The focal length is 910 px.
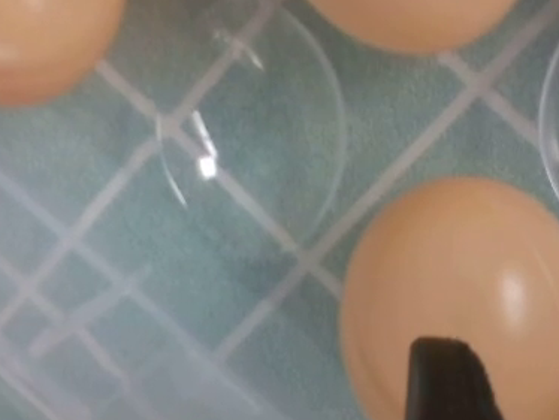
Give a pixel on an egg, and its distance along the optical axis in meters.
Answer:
[468, 298], 0.139 meters

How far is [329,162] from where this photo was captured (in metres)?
0.178

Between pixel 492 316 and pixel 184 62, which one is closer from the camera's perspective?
pixel 492 316

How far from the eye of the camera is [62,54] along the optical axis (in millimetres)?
151

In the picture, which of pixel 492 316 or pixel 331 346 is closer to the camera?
pixel 492 316

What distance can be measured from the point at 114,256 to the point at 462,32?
0.093 metres

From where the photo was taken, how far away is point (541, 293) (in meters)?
0.140

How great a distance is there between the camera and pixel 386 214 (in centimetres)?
15.1

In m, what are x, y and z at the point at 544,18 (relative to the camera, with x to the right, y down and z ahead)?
(0.048, -0.035, 0.165)

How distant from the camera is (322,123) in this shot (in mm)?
178

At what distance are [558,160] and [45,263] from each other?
0.360 ft

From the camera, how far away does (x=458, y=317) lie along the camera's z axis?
0.140m

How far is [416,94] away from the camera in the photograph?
17.3 centimetres

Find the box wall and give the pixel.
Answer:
[36,357]

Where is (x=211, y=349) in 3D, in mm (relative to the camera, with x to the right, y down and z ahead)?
(-14, 29, 192)

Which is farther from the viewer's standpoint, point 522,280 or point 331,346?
point 331,346

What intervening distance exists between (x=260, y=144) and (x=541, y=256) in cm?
6.3

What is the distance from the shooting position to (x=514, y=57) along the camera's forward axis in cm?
16.8

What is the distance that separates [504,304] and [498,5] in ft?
0.149
